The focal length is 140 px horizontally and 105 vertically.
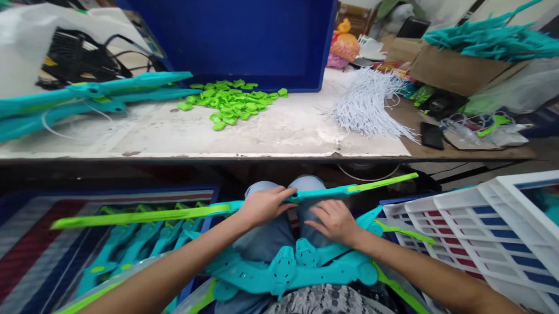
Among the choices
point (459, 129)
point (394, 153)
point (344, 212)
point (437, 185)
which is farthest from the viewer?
point (437, 185)

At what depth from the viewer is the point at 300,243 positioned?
0.312 meters

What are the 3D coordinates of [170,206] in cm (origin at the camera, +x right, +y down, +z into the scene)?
(-55.5, 35.6, 94.6)

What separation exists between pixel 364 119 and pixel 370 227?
417mm

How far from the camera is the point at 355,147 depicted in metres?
0.391

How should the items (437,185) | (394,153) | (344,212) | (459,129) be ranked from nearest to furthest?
(344,212) → (394,153) → (459,129) → (437,185)

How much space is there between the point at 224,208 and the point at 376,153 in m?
0.428

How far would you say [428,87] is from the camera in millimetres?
494

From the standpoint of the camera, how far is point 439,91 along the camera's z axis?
429 mm

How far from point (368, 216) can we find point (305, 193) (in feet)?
0.592

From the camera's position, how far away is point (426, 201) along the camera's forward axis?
33.7 cm

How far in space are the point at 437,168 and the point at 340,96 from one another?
139.9 centimetres

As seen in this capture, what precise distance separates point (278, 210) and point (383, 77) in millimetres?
818

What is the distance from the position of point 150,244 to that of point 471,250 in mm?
1187

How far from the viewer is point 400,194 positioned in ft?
2.586

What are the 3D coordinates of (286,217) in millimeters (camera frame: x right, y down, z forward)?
(22, 232, 419)

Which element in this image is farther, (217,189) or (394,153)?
(217,189)

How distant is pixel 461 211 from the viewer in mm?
245

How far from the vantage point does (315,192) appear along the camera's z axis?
0.360m

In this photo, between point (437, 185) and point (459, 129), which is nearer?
point (459, 129)

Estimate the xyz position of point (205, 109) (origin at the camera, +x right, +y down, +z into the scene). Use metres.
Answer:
(-0.214, -0.189, 0.524)

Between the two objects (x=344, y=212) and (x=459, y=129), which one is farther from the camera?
(x=459, y=129)

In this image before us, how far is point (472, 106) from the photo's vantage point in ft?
1.247
